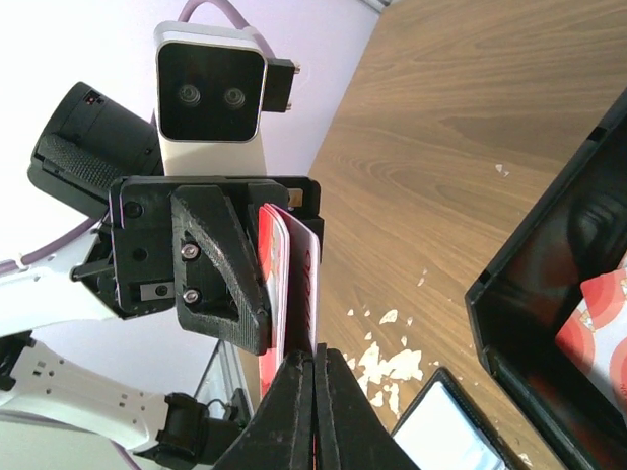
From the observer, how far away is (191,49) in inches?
5.82

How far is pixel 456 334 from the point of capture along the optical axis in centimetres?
32.3

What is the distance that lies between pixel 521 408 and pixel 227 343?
2.273 ft

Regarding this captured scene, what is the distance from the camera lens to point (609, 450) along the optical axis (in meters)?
0.188

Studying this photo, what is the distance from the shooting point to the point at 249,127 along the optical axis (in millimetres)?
177

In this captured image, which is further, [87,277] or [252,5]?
[252,5]

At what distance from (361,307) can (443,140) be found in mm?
206

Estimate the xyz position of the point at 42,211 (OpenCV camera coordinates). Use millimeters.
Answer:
(-473, -42, 684)

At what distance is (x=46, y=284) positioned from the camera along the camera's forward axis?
0.970ft

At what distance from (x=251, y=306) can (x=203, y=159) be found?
0.089m

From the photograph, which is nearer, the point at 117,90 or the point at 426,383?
the point at 426,383

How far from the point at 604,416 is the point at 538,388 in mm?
35

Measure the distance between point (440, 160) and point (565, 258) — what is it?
0.718 ft

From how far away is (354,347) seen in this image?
438mm

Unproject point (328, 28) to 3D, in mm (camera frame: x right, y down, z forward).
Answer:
(28, -394, 753)

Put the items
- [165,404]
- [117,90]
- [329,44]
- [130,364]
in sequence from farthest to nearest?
1. [130,364]
2. [329,44]
3. [117,90]
4. [165,404]

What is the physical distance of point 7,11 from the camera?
0.603 m

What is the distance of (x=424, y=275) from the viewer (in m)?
0.381

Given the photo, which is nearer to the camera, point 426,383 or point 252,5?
point 426,383

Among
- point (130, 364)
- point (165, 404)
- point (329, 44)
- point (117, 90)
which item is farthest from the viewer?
point (130, 364)

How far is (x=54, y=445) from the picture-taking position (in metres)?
0.681

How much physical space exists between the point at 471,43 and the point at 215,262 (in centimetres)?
43.3

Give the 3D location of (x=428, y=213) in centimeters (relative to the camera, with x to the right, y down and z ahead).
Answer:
(11.8, -2.2, 40.8)
